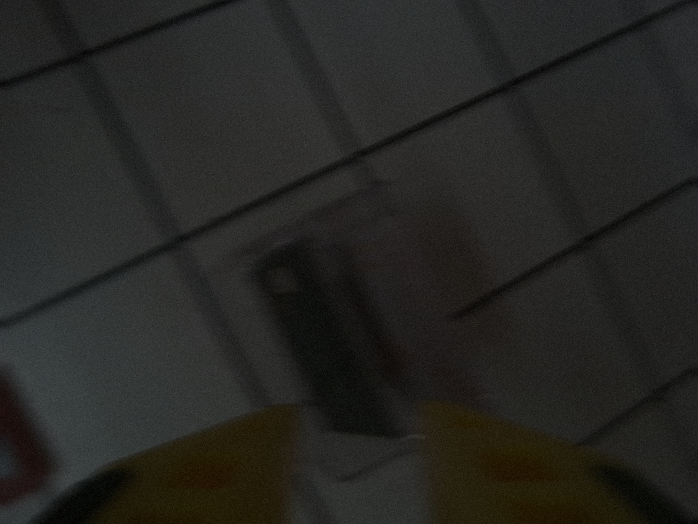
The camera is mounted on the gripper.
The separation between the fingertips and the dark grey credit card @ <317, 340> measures 92 millimetres.
